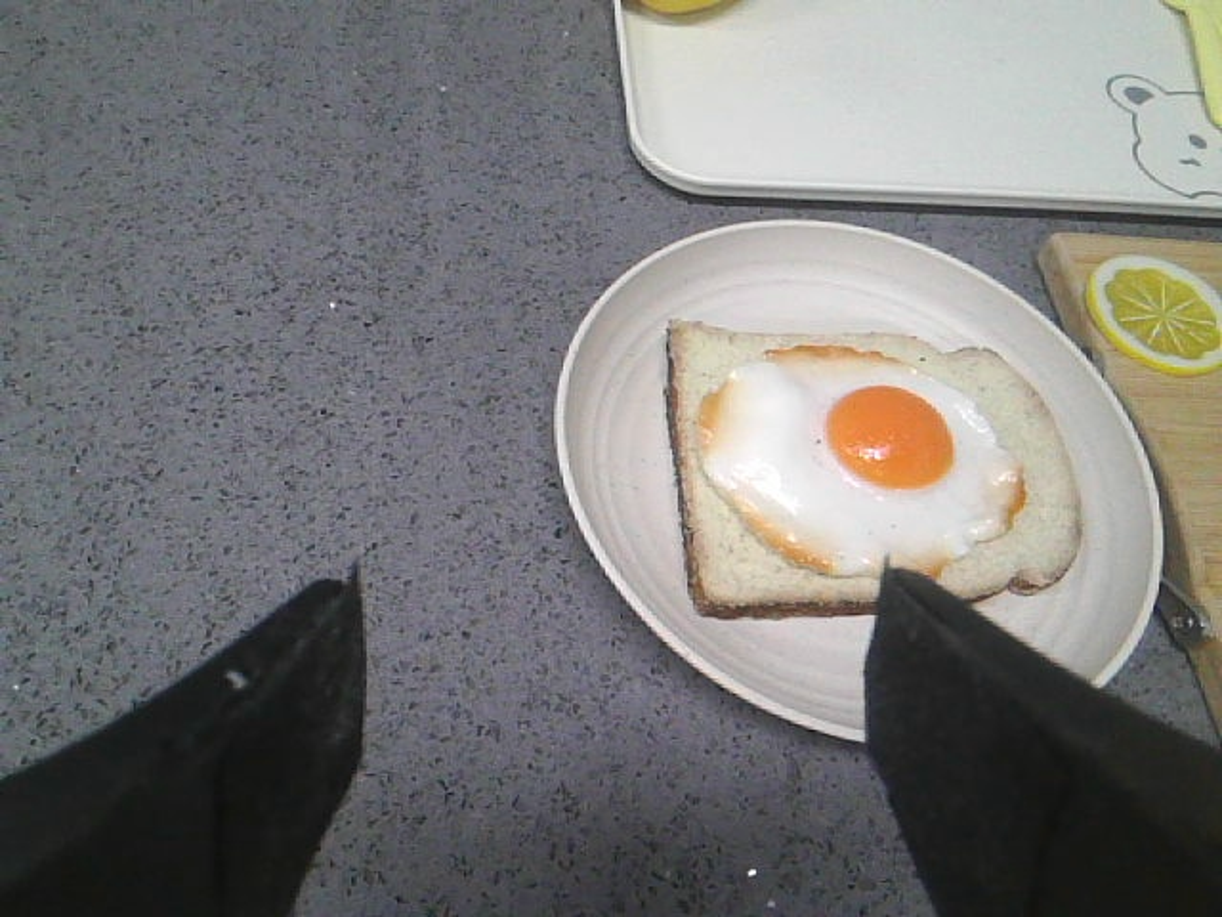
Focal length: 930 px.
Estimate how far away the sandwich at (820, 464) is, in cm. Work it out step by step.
Actual size ~ 13.5 cm
Endpoints: (677, 470), (1068, 455)
Size in the image = sqrt((1068 - 677)**2 + (470 - 455)**2) = 391 px
Depth = focal length * actual size / size in the image = 930 * 13.5 / 391 = 32.1 cm
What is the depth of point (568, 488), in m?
0.28
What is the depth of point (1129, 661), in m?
0.30
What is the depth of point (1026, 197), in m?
0.41
